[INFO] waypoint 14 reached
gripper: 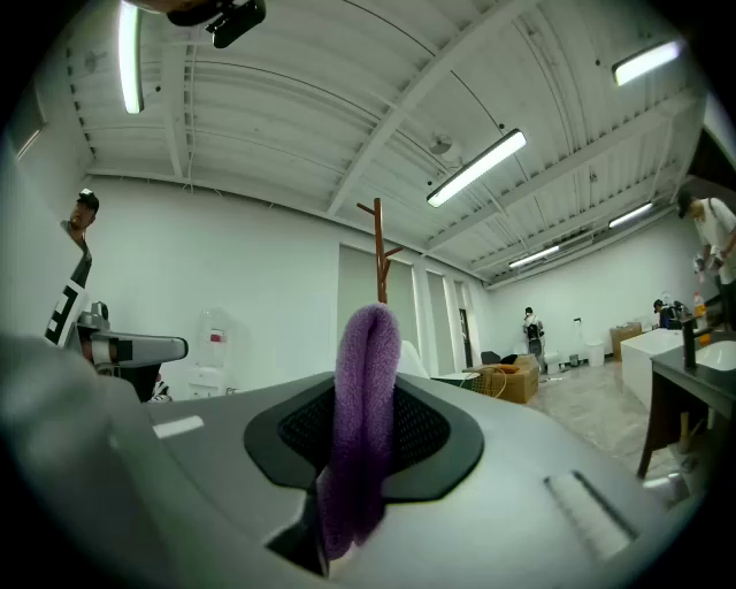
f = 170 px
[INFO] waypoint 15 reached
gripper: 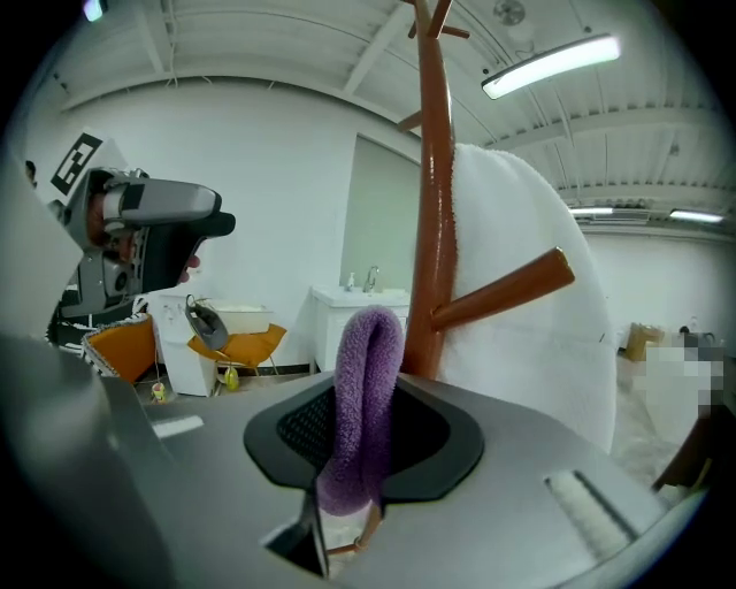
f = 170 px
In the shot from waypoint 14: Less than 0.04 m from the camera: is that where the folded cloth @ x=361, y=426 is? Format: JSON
{"answer": false}
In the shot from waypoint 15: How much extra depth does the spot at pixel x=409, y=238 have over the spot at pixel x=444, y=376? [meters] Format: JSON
{"answer_m": 1.81}
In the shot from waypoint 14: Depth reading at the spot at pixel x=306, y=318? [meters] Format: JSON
{"answer_m": 1.75}
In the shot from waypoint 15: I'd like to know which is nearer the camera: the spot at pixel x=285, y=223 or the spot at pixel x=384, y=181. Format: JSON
{"answer": "spot at pixel x=285, y=223"}
